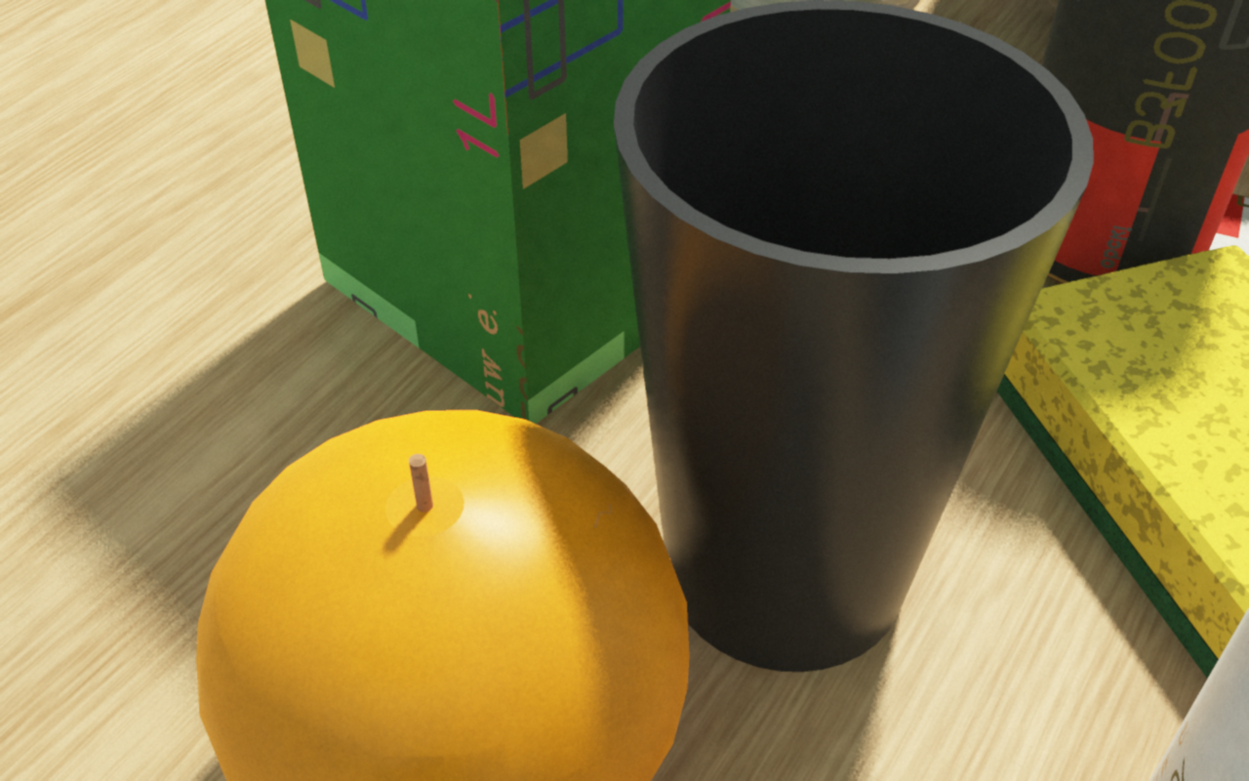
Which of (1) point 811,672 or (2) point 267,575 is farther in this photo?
(1) point 811,672

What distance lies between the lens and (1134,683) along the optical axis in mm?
262

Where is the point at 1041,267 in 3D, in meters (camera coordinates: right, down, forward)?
(0.061, -0.018, 0.192)

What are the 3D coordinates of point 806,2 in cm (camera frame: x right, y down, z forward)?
(3.1, -6.6, 22.5)

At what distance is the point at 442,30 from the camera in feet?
0.81

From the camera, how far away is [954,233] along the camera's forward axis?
237 mm

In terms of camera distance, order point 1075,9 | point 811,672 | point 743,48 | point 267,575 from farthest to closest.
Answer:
point 1075,9, point 811,672, point 743,48, point 267,575

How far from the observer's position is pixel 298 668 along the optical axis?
7.37 inches

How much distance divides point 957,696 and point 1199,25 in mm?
152

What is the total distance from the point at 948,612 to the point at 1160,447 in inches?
2.17

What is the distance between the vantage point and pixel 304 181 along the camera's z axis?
32.3 cm

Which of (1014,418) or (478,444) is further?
(1014,418)

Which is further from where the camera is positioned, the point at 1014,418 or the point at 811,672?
the point at 1014,418

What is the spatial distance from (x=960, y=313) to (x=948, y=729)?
0.10 m

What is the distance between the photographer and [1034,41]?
0.43m

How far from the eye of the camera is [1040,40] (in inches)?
17.01

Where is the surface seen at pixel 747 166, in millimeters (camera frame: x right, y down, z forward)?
(22, -41, 241)

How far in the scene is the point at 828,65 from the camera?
23.0cm

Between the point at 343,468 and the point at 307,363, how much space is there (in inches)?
5.00

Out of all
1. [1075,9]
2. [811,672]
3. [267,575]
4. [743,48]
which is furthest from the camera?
[1075,9]

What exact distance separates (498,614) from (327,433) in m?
0.13

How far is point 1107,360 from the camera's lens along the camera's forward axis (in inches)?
11.42
